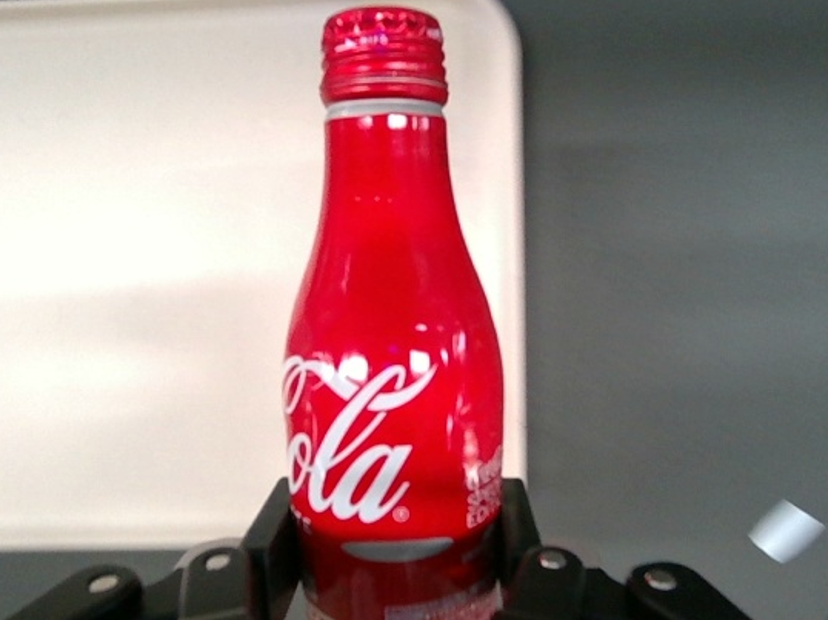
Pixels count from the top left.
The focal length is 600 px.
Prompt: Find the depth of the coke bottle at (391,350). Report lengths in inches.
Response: About 4.6in from the camera.

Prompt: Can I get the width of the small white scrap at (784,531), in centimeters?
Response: Around 3.0cm, I'd say.

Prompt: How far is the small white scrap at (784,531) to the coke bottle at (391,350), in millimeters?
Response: roughly 298mm

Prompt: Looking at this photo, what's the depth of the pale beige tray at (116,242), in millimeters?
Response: 295mm.

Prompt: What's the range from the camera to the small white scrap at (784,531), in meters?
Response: Somewhere near 0.311m.

